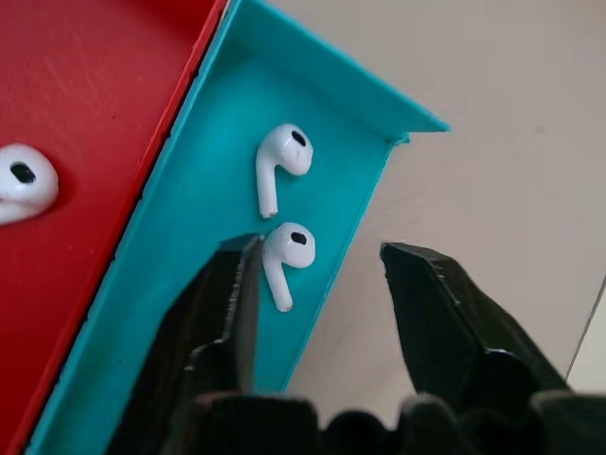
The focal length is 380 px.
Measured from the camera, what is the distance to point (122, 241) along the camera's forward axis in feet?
0.319

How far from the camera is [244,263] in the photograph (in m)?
0.080

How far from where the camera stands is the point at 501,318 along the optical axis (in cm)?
6.7

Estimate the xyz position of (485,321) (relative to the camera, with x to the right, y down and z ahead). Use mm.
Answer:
(33, 17, 66)

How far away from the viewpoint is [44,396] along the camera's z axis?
96mm

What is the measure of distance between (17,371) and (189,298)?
77 millimetres

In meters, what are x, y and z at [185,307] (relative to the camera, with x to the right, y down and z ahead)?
(-0.020, 0.015, 0.068)

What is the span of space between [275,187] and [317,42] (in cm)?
5.0

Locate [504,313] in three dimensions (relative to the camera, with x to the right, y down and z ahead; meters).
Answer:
(0.038, 0.016, 0.069)

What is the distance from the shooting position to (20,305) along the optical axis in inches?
4.13

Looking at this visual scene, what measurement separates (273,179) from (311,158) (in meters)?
0.016

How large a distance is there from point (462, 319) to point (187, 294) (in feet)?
0.166

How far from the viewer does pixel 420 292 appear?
80 mm

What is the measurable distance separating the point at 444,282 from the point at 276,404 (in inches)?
1.57

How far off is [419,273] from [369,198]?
7.1cm

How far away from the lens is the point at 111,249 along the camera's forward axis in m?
0.101

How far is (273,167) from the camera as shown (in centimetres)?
13.4

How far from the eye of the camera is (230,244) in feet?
0.359
